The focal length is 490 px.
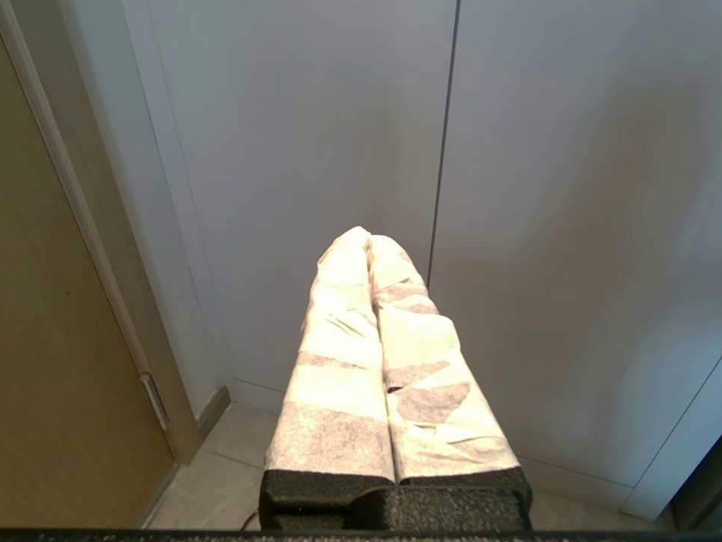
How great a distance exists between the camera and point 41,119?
639 mm

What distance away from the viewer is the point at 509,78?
1.915ft

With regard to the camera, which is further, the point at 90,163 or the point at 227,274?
the point at 227,274

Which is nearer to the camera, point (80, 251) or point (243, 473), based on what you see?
point (80, 251)

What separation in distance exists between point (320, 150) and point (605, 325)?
19.59 inches

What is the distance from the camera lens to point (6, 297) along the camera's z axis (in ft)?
2.120

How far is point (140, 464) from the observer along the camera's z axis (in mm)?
1028

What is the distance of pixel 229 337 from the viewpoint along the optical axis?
3.787 ft

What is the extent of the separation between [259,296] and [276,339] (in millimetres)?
123

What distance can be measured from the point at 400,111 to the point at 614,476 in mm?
808

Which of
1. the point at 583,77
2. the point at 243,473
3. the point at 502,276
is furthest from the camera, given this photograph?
the point at 243,473

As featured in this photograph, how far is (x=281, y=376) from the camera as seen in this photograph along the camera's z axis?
1.174 m

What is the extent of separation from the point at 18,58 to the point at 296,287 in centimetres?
56.1

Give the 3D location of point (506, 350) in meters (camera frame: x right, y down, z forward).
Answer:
(0.244, 0.135, 0.848)

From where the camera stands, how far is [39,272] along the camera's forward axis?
0.692 meters

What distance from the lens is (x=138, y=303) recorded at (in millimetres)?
909

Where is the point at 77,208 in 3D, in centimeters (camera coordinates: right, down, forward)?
(-44.3, -9.7, 73.4)

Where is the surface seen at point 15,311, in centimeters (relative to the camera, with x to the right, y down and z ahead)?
(-49.5, 5.8, 66.4)

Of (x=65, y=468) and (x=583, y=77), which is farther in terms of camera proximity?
(x=65, y=468)

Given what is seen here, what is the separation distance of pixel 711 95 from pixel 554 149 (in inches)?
6.05

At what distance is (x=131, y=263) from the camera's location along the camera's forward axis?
34.27 inches

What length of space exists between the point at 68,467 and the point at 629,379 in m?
0.957

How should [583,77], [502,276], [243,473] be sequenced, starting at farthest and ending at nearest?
[243,473] > [502,276] > [583,77]
